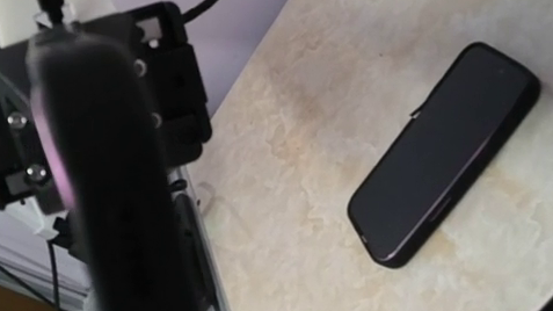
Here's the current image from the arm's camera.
depth from camera for the phone case located at [525, 103]
(Unit: inches) Number only.

12.4

How long is the phone case located at [525, 103] in actual size, in inches? Number only.

5.9

What's the as-the-crow-flies distance from the phone case located at [525, 103] to the black phone located at [486, 93], in inches? Number only.

1.2

Checking: how far is the black phone located at [486, 93] from my camera right now, in inches? Number only.

13.4

